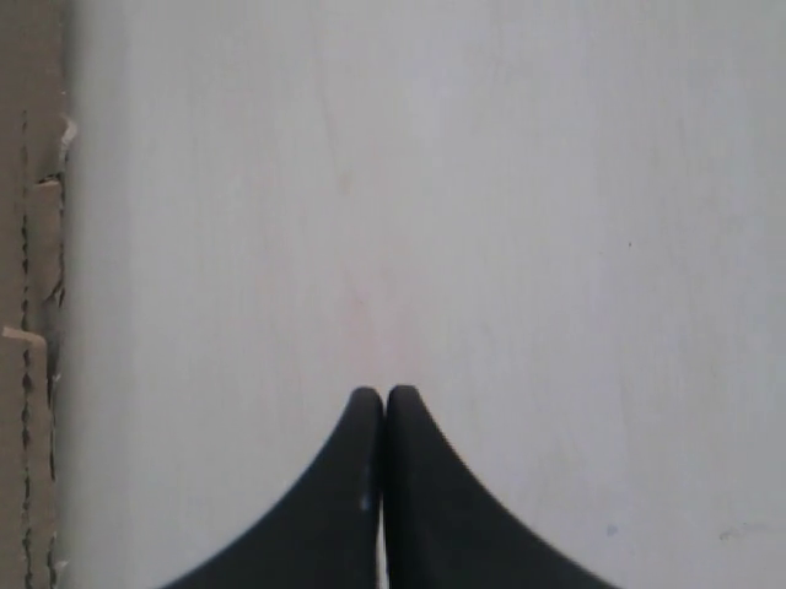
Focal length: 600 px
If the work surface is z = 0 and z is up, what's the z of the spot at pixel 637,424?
approx. 0.000 m
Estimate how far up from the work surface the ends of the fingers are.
approx. 0.131 m
